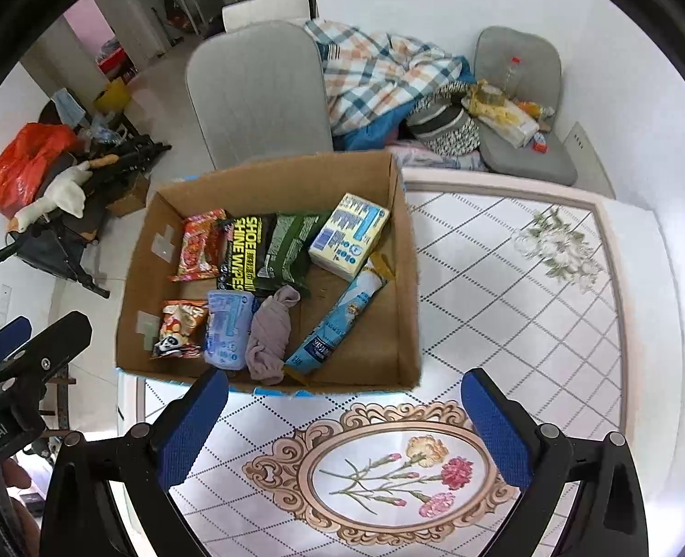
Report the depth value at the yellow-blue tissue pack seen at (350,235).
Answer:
33.2 cm
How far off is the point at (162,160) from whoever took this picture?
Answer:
156.6 cm
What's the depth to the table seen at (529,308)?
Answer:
33.7 cm
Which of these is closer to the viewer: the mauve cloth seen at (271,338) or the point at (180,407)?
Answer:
The point at (180,407)
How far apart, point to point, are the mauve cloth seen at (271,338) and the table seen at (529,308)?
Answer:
35.1 cm
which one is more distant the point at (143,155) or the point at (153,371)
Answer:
The point at (143,155)
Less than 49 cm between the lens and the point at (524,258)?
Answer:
Yep
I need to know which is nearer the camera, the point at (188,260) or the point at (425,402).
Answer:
The point at (425,402)
